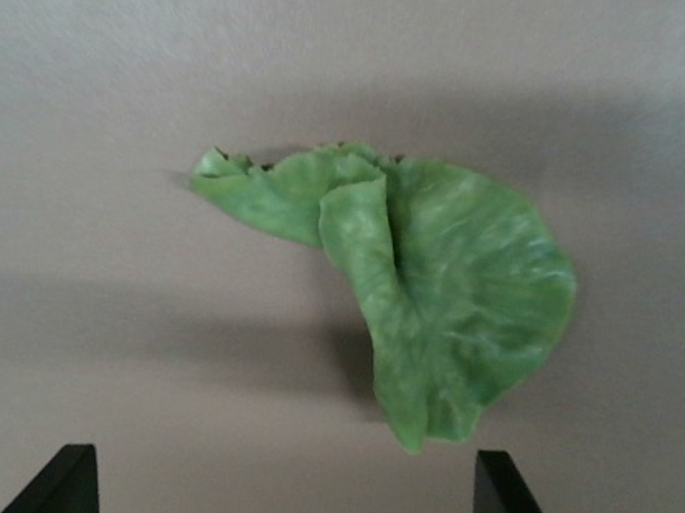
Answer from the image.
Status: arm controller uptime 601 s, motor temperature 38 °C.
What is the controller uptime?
The arm controller uptime is 601 s.
Camera distance of pixel [345, 452]? A rough figure will do.
roughly 27 cm
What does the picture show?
A crumpled green leaf that looks like lettuce lies on a plain surface, with dark gripper tips at the bottom edge.
Please identify which of the wrinkly green lettuce seen at [429, 284] and pixel [174, 508] is nearest the camera.
the wrinkly green lettuce seen at [429, 284]
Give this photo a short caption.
Folded green leaf before a gripper
How far does the camera sit from pixel [377, 320]? A rough figure will do.
roughly 22 cm
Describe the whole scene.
A folded, leafy green item resembling a piece of lettuce rests on a plain grayish-beige surface. Soft shadows spread across the surface around it. Two black gripper tips show at the lower left and lower right.
At what distance from the camera does pixel [662, 63] appear? A rough figure will do.
roughly 22 cm
